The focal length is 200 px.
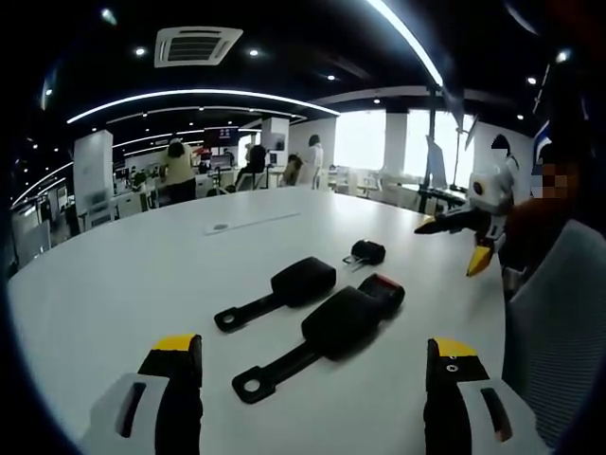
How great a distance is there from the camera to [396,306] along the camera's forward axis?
8.61 inches

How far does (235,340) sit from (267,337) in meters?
0.034

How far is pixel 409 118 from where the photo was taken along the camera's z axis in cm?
347.6

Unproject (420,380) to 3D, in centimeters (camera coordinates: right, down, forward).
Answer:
(10.2, 12.9, 13.4)

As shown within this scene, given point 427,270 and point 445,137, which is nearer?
point 427,270

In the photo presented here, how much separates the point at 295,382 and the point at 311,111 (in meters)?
6.325

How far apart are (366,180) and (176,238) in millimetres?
4181

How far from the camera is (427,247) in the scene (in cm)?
42.2

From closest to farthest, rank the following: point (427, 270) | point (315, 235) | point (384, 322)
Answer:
point (384, 322) → point (427, 270) → point (315, 235)

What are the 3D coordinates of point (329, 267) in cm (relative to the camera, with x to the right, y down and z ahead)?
(2.3, 3.3, 26.2)

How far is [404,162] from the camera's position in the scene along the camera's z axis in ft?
12.576

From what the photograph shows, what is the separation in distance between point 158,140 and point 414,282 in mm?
6801

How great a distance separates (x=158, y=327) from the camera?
0.168 m

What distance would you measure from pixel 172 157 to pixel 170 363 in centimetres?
226.8

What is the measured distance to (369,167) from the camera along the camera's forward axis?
175.16 inches

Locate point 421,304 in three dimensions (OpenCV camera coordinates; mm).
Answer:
(151, 86, 238)

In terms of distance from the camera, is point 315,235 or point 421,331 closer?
point 421,331

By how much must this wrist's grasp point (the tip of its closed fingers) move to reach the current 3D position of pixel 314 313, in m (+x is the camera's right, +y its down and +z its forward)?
(-0.001, 0.009, 0.069)

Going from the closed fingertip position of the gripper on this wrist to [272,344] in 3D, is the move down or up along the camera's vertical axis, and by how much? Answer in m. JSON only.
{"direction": "down", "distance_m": 0.043}

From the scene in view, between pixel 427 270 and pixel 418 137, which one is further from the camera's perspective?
pixel 418 137

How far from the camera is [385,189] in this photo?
383.6 cm

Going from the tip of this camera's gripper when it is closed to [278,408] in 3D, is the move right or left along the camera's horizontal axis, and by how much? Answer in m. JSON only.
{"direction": "left", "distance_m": 0.030}

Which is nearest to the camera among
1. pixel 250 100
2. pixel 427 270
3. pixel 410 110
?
pixel 427 270

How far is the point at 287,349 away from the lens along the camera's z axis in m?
0.175

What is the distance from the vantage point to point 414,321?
0.688 feet

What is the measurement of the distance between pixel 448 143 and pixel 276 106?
4.408 m

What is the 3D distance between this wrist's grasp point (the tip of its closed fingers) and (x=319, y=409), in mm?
73
